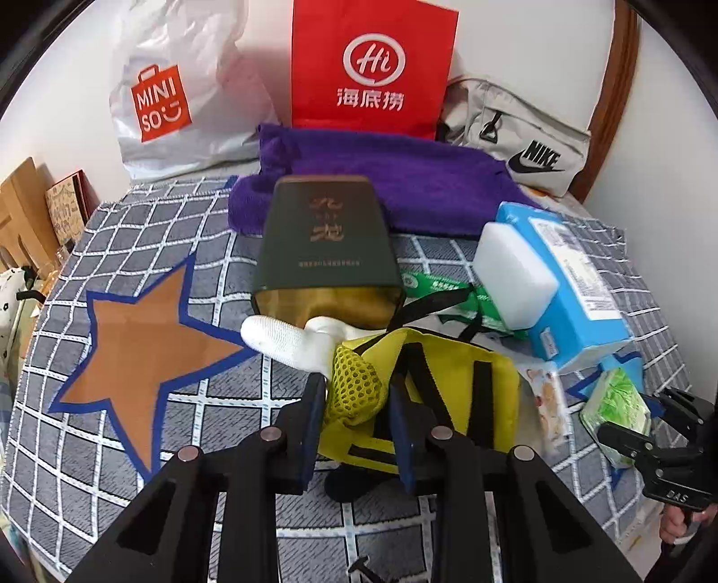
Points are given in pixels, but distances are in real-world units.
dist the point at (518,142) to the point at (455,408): 17.8 inches.
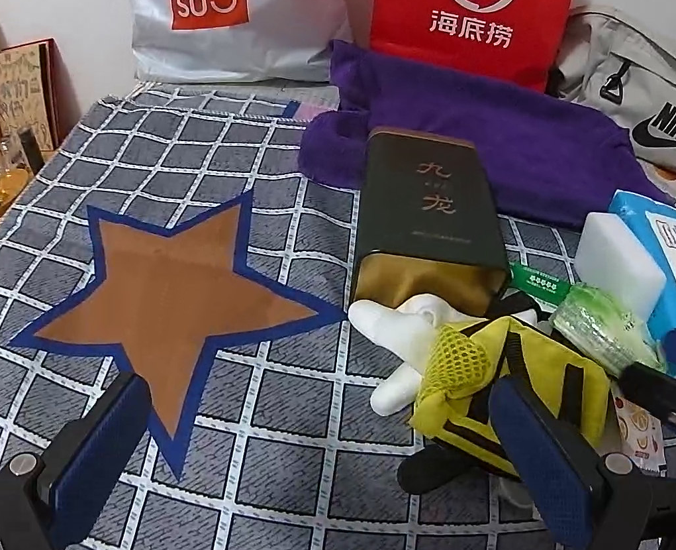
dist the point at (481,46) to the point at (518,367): 14.9 inches.
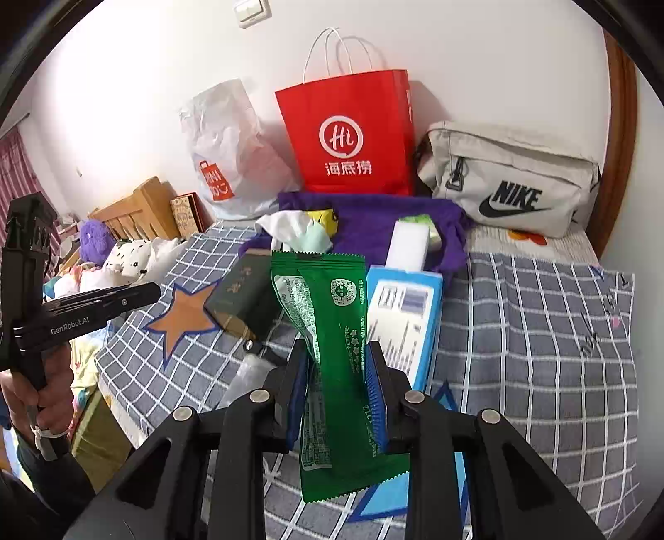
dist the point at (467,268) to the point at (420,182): 8.9 inches.
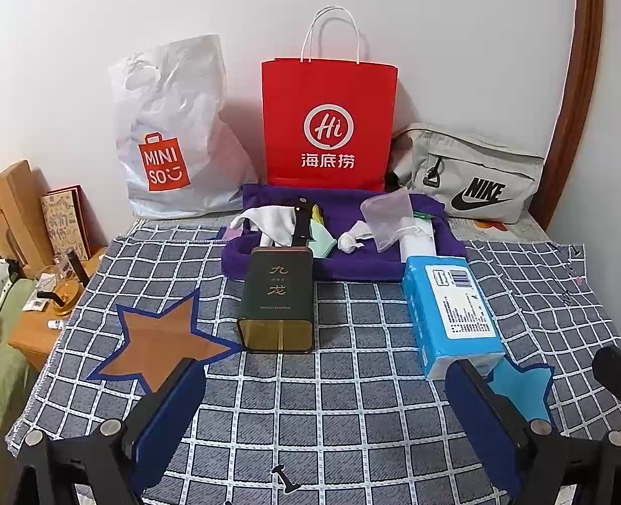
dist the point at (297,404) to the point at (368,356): 4.0 inches.
